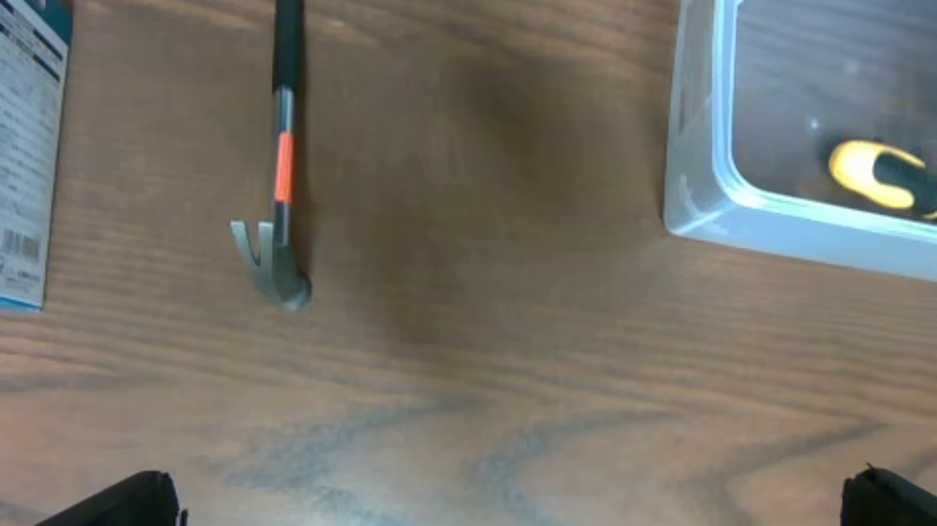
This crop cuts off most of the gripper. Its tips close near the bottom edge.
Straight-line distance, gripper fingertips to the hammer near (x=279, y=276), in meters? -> Something like 0.234 meters.
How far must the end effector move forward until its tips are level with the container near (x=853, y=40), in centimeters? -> Something like 33.7 centimeters.
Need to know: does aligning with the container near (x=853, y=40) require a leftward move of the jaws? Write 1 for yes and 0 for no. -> 0
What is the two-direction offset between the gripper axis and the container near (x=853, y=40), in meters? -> The gripper should go 0.194 meters to the right and 0.031 meters up.
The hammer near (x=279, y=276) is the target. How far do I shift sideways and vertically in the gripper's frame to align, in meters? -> The sideways and vertical offset from the gripper's axis to the hammer near (x=279, y=276) is 0.117 meters to the left and 0.059 meters down.
